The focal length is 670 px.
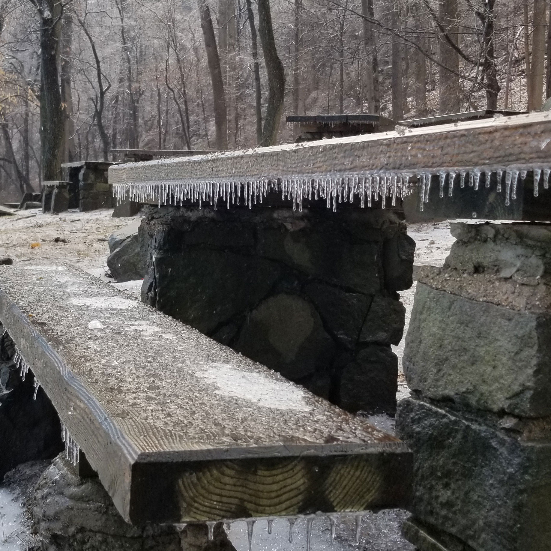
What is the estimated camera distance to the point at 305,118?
5.92m

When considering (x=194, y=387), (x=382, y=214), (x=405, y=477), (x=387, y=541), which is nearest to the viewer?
(x=405, y=477)

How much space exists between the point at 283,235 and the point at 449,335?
5.81ft

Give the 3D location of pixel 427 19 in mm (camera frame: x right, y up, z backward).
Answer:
(2395, 4056, -10763)

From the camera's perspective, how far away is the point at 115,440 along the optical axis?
3.63 feet

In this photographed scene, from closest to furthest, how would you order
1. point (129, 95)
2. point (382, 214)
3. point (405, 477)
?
point (405, 477) → point (382, 214) → point (129, 95)

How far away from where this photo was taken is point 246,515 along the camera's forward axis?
1.09 meters

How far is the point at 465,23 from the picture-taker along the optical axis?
33.5ft

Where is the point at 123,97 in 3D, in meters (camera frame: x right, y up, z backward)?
(-5.98, 6.99, -25.69)

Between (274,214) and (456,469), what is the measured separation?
1.85m

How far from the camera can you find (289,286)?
3308 mm

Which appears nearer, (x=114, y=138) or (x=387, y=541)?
(x=387, y=541)

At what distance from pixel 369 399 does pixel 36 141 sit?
27.8 m

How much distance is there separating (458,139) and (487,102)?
737cm

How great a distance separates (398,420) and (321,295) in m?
1.68

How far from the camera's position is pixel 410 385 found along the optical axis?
1.69m

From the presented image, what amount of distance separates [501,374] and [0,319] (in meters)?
2.09

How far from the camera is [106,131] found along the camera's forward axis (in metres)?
25.0

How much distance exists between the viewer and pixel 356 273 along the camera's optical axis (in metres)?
3.33

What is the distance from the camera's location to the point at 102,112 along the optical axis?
67.9ft

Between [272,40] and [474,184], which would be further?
[272,40]

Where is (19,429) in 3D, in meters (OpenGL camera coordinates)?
(-1.09, -0.66, -2.80)

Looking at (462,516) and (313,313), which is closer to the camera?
(462,516)
